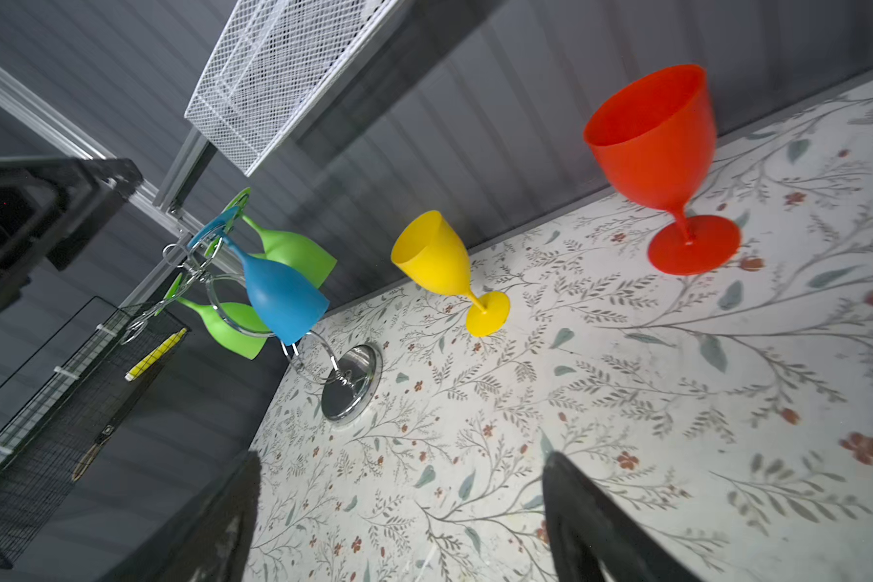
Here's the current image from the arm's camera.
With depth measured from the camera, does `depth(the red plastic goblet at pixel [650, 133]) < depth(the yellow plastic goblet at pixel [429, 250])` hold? yes
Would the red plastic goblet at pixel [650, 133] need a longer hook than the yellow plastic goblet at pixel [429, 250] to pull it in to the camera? no
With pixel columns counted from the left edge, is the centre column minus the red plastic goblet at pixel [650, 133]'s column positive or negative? negative
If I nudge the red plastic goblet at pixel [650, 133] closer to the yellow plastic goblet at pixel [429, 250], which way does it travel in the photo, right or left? left
